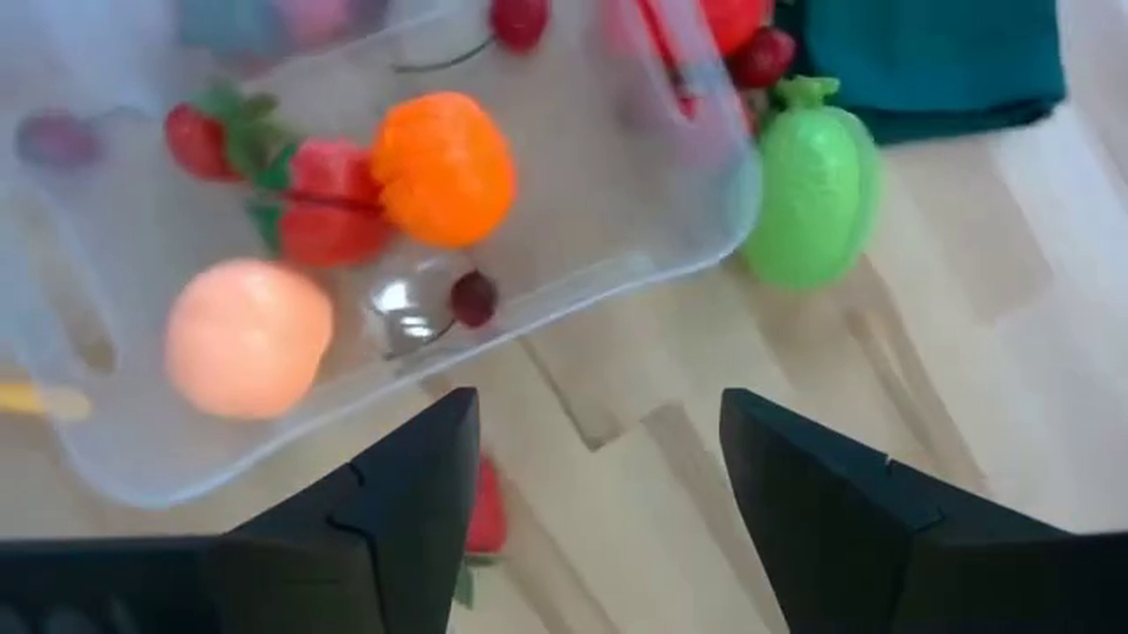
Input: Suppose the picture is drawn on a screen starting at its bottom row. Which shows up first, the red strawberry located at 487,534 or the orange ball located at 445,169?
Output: The red strawberry.
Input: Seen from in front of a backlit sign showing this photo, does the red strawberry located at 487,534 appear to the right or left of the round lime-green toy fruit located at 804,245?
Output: Left.
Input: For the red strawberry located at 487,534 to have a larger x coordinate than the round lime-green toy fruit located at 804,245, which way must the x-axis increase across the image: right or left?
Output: Left.
